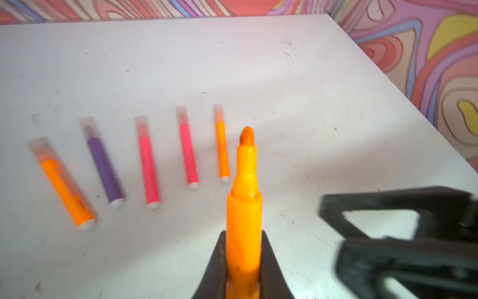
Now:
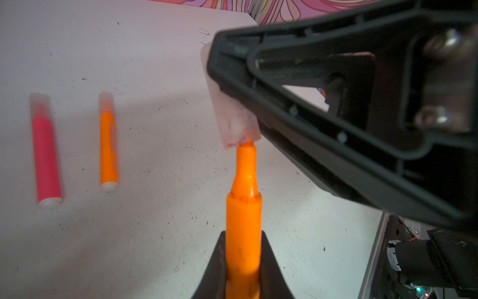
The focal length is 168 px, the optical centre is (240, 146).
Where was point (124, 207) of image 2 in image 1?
hidden
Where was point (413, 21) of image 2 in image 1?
moved
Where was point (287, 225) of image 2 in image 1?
hidden
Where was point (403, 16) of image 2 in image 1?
moved
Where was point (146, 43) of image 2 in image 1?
[241, 58]
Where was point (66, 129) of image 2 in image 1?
[196, 132]
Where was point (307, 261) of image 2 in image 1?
hidden
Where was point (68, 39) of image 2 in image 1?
[192, 61]
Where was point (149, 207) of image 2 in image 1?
hidden
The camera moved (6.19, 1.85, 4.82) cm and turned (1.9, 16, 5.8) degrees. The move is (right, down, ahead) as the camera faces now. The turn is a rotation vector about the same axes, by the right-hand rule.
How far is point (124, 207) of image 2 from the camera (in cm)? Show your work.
Match in image 1: hidden, so can't triangulate
Estimated depth ≈ 19.1 cm
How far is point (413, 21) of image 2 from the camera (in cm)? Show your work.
Match in image 1: it moved, so can't triangulate
Estimated depth ≈ 5.0 cm
